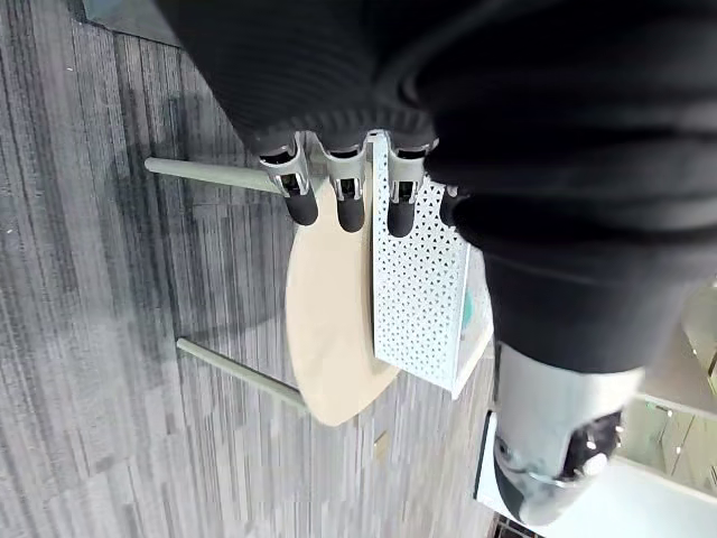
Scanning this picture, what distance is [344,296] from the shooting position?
44.4 cm

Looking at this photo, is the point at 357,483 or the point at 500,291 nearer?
the point at 500,291

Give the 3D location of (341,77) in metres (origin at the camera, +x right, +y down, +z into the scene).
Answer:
(-0.005, -0.037, 0.063)

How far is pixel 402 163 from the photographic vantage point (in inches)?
5.43

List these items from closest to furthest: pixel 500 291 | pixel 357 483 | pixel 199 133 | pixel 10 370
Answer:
pixel 500 291, pixel 10 370, pixel 199 133, pixel 357 483

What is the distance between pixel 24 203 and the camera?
1.599 ft

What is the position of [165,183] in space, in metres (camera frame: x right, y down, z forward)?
(-0.381, -0.181, 0.636)

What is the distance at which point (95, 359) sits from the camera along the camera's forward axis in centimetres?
61.0

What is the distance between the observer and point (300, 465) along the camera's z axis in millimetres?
1178

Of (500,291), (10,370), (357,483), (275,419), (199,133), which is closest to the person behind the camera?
(500,291)

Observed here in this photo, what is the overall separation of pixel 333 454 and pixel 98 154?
4.040ft

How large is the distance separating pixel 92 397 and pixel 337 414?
0.477m

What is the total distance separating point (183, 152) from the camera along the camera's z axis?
64.9 centimetres

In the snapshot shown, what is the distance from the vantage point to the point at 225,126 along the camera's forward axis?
704 millimetres

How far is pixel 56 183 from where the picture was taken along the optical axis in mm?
511

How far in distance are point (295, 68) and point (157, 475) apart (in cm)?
95.1

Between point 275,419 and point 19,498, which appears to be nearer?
point 19,498

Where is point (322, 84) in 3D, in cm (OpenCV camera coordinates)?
(-0.9, -3.7, 6.5)

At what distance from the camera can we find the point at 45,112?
0.481 m

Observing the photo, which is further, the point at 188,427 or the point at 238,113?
the point at 188,427

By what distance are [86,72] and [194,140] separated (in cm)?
18.1

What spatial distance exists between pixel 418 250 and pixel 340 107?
36.0cm

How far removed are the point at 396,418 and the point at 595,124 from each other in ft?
6.226
